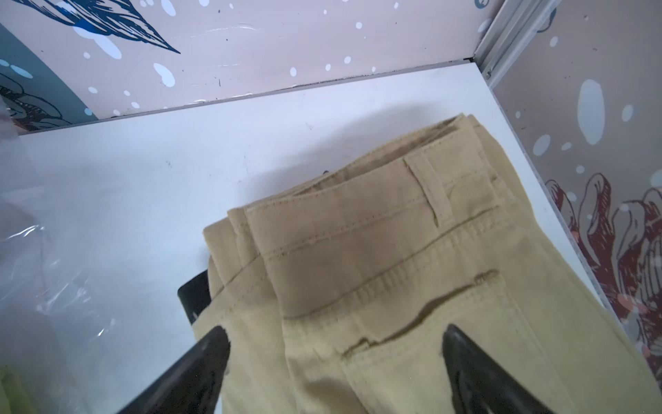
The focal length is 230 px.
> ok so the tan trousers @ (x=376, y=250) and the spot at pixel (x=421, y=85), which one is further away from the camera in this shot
the spot at pixel (x=421, y=85)
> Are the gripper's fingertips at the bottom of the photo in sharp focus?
No, the dark fingertips at the bottom look blurred.
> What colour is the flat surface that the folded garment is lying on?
White
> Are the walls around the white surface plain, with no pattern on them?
No, the walls are decorated with pale spots and drawn, plant-like shapes.
